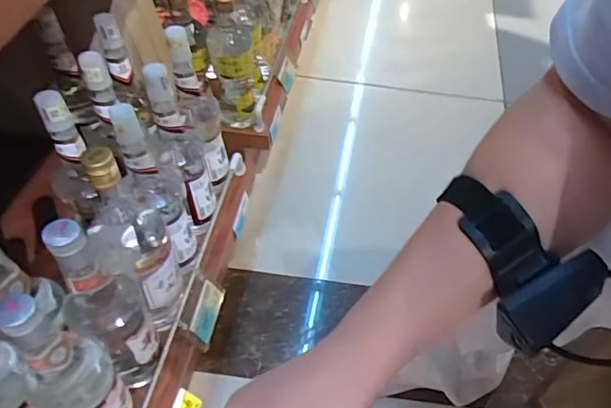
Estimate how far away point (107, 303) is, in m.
0.522
